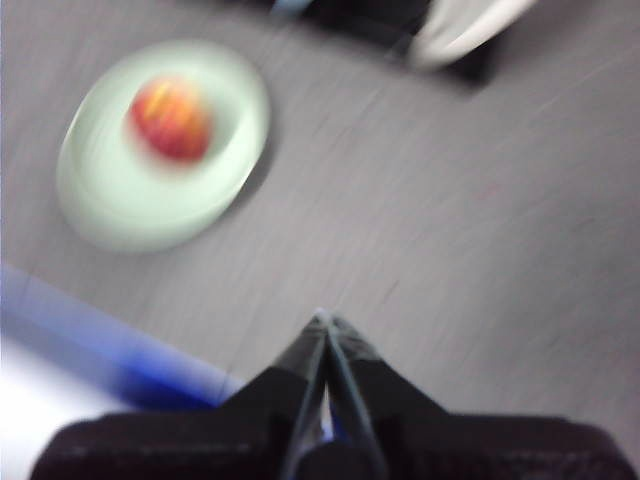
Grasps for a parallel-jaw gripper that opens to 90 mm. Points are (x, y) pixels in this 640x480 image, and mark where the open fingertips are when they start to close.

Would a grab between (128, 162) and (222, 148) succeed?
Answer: No

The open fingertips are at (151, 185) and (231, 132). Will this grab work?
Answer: No

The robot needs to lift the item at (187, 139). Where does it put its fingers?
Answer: [[131, 153], [213, 106]]

